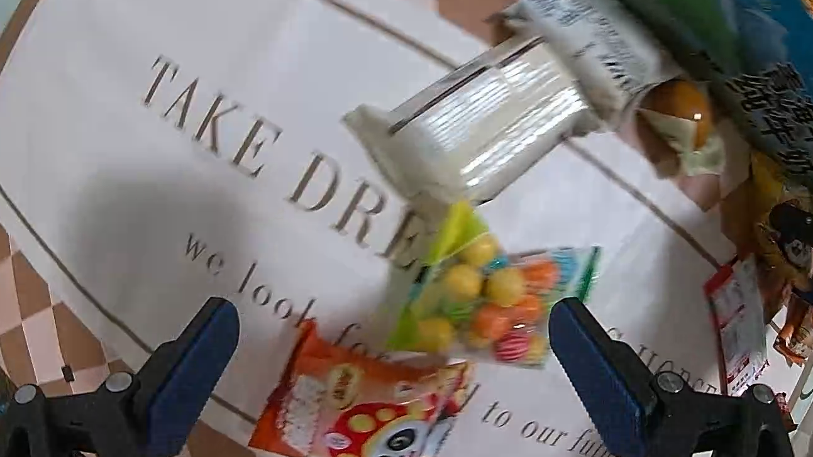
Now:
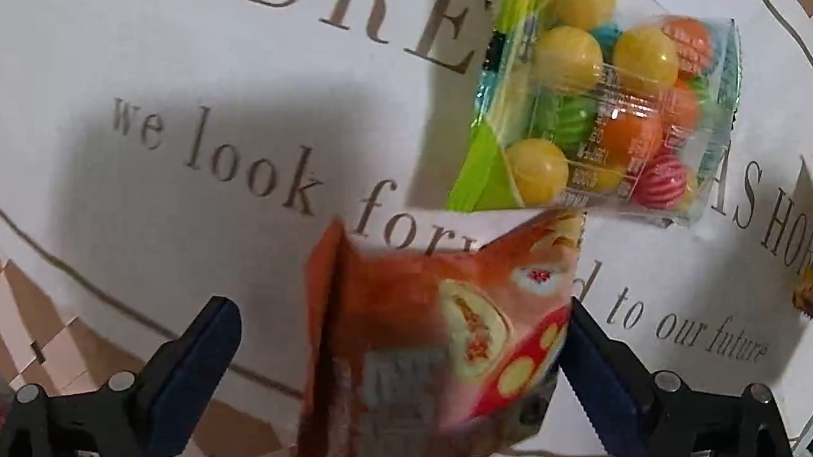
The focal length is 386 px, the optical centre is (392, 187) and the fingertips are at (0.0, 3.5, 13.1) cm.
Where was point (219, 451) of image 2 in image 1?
out of view
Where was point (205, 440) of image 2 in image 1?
[198, 455]
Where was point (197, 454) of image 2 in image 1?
out of view
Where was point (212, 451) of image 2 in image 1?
out of view
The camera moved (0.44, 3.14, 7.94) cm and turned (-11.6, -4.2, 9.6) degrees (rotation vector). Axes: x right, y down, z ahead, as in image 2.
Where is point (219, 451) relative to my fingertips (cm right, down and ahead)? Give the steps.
Same point in image 1: out of view, so can't triangulate
Depth by eye ≈ 12.0 cm
Right of the camera ≈ -7.2 cm
Down from the camera ≈ 10.9 cm
From the fingertips = (right, down, depth) - fingertips = (-7.2, 10.9, 12.0) - (0.0, 3.5, 13.1) = (-7.2, 7.4, -1.1) cm
If I closed now, would that point be between the fingertips? no
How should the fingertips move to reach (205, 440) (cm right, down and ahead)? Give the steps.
Same point in image 1: (198, 455)
Lens distortion: large, but it mostly cancels out here
Corrected for the turn = (198, 455) rotated by (11.6, 4.2, -9.6) degrees = (286, 369)
Parallax in x = 286 - 205 = 81 px
Pixels from centre = 286 - 392 = -106 px
Depth = (focal length × move right - pixels from centre × move ahead) / parallax = (386 × 0.44 - (-106) × 7.94) / 81 = (169.84 - (-841.64)) / 81 = 1011.48 / 81 = 12.5 cm
Right of the camera ≈ -8.0 cm
Down from the camera ≈ 10.9 cm
From the fingertips = (right, down, depth) - fingertips = (-8.0, 10.9, 12.5) - (0.0, 3.5, 13.1) = (-8.0, 7.4, -0.6) cm
If I closed now, would that point be between the fingertips? no
